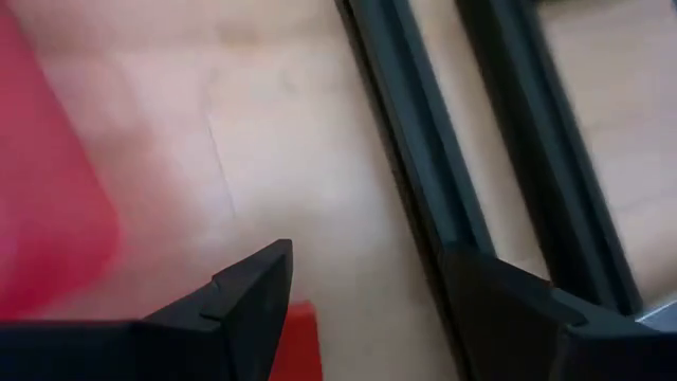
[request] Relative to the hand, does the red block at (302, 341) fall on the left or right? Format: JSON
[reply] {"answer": "left"}
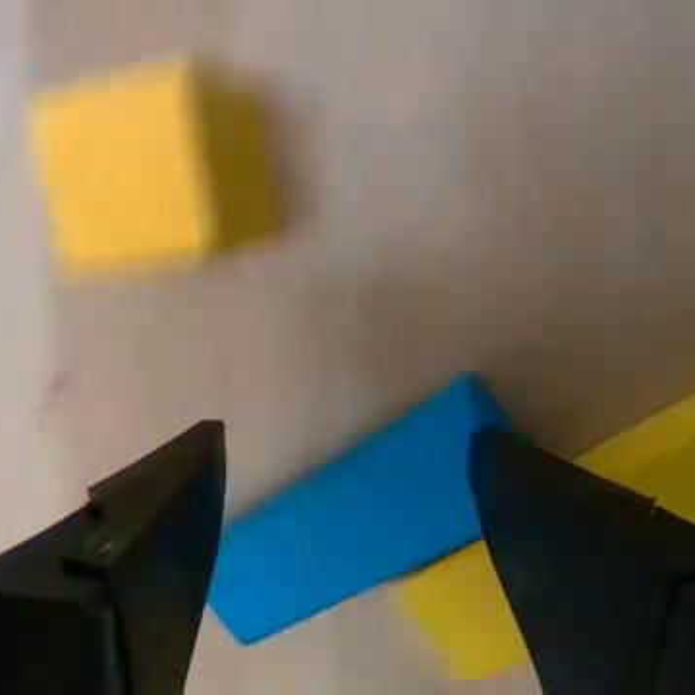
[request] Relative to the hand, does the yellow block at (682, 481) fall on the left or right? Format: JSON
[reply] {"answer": "right"}
